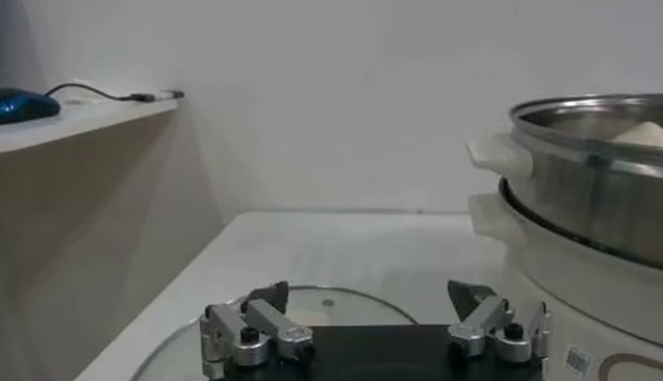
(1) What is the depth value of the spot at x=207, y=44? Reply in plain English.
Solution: I'd say 26.4 inches.
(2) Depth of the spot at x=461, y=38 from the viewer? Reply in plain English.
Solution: About 23.4 inches from the camera.
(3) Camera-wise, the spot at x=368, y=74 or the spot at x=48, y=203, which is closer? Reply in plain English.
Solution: That's the spot at x=368, y=74.
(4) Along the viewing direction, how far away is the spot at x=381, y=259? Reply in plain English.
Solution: Approximately 21.8 inches.
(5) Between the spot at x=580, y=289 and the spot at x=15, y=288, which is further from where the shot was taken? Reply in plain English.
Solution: My answer is the spot at x=15, y=288.
